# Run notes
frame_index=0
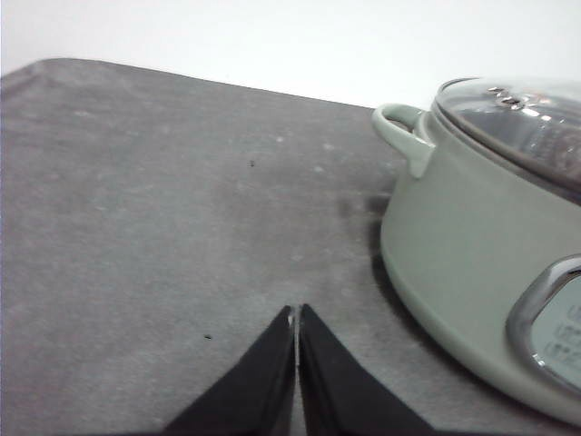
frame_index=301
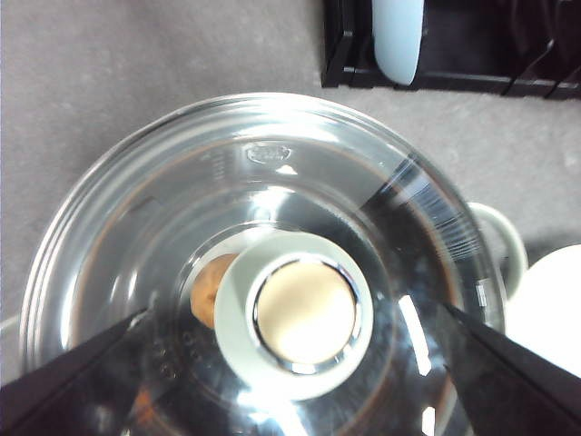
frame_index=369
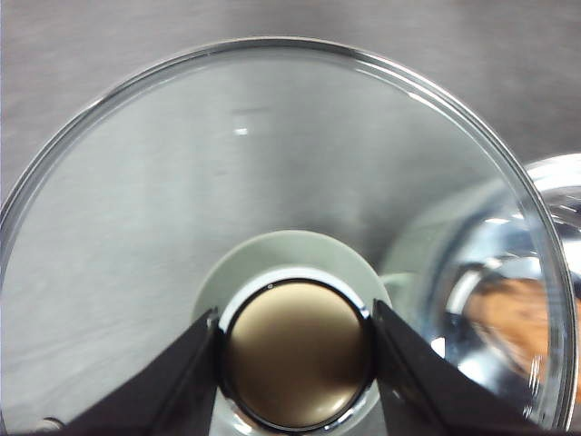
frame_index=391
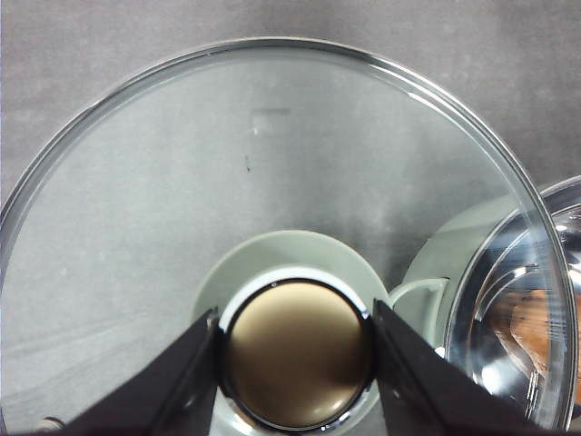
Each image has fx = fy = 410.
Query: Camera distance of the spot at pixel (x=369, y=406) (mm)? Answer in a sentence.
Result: The camera sees the spot at pixel (x=369, y=406) at a depth of 121 mm.
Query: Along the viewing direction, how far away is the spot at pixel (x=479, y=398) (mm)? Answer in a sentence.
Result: The spot at pixel (x=479, y=398) lies at roughly 78 mm from the camera.
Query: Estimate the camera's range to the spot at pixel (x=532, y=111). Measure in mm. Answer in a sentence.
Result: The estimated depth of the spot at pixel (x=532, y=111) from the camera is 398 mm.
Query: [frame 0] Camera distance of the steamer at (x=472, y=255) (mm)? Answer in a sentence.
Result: The distance between the lens and the steamer at (x=472, y=255) is 228 mm.
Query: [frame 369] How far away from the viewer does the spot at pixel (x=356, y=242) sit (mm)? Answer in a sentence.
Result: The picture puts the spot at pixel (x=356, y=242) at a depth of 381 mm.
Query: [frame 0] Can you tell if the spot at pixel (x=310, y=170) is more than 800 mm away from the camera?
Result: nope
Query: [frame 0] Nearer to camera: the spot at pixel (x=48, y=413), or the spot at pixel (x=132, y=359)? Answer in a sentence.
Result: The spot at pixel (x=48, y=413) and the spot at pixel (x=132, y=359) differ in depth, and the closer of them is the spot at pixel (x=48, y=413).
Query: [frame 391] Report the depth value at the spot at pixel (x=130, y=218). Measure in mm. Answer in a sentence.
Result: The spot at pixel (x=130, y=218) lies at roughly 384 mm from the camera.
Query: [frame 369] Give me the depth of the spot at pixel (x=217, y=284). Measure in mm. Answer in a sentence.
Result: The spot at pixel (x=217, y=284) is at a depth of 133 mm.
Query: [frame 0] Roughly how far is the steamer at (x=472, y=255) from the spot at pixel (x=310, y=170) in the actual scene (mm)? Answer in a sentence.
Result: As the crow flies, the steamer at (x=472, y=255) to the spot at pixel (x=310, y=170) is 276 mm.
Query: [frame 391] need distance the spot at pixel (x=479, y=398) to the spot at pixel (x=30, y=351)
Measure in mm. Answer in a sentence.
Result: Between the spot at pixel (x=479, y=398) and the spot at pixel (x=30, y=351), the distance is 404 mm.
